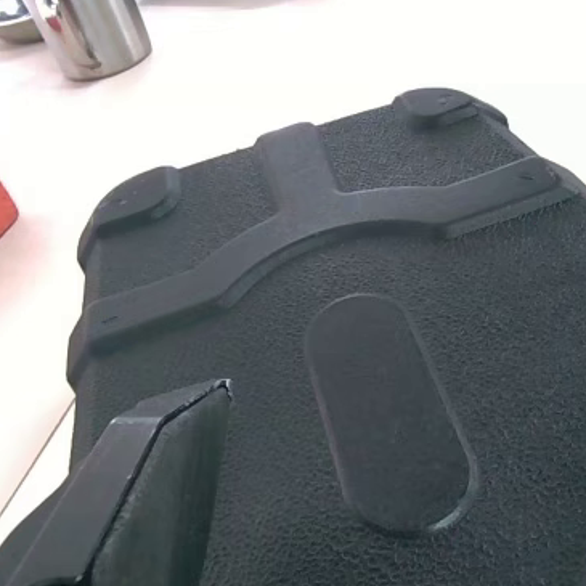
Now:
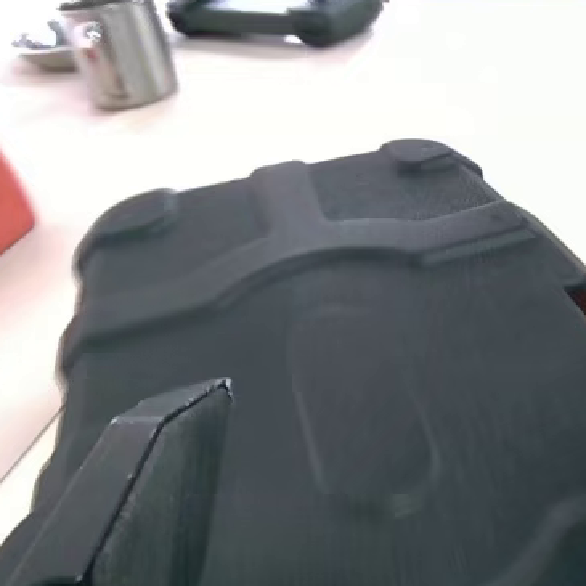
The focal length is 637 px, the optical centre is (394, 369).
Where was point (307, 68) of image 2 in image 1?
[287, 14]
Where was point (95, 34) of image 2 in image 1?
[56, 1]
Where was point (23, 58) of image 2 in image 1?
out of view
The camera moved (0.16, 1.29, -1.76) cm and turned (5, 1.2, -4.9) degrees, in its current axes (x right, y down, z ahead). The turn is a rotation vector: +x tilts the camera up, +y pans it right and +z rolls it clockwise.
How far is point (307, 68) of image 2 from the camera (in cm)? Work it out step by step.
In image 1: (287, 14)
Lens distortion: too large to triangulate
Estimated depth ≈ 47.8 cm
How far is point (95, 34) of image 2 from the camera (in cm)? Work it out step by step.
In image 1: (56, 1)
Lens distortion: too large to triangulate
Estimated depth ≈ 43.9 cm
